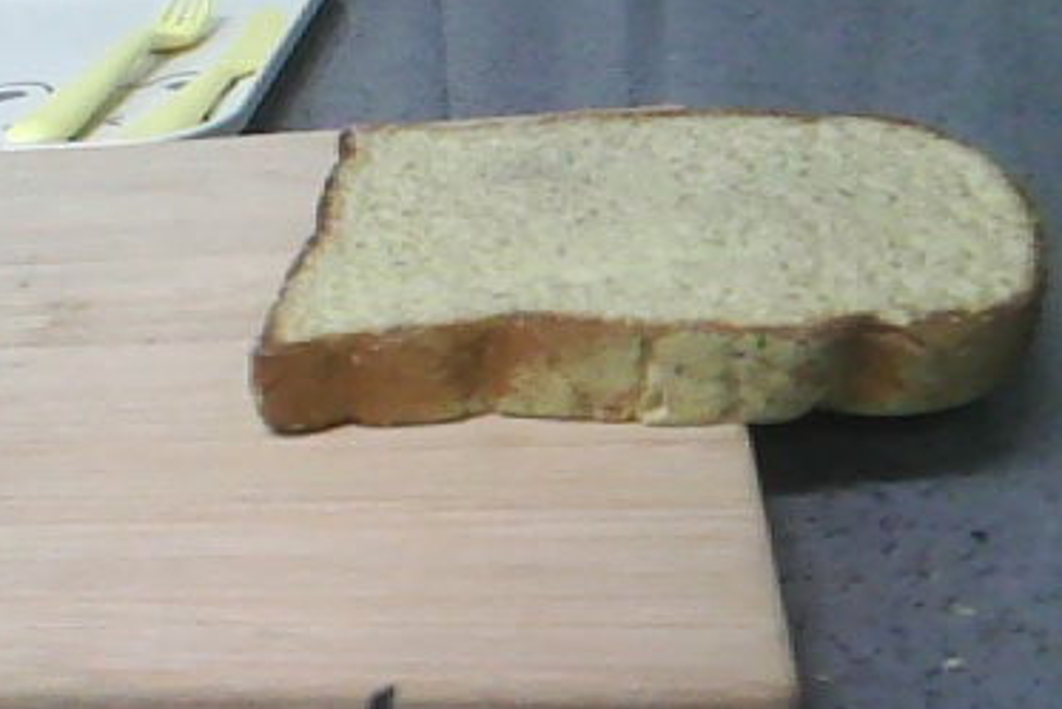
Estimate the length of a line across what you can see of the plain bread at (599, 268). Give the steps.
True span ≈ 13.6 cm
Edges: (290, 273), (1041, 262)
Span in pixels = sqrt((1041 - 290)^2 + (273 - 262)^2) = 751 px
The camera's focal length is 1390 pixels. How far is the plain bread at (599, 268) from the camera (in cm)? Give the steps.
Depth = focal length * true span / span in pixels = 1390 * 13.6 / 751 = 25.2 cm
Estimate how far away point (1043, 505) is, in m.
0.237
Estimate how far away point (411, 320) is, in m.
0.249
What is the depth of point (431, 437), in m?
0.251
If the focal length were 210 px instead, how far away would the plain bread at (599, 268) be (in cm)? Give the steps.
Depth = focal length * true span / span in pixels = 210 * 13.6 / 751 = 3.8 cm
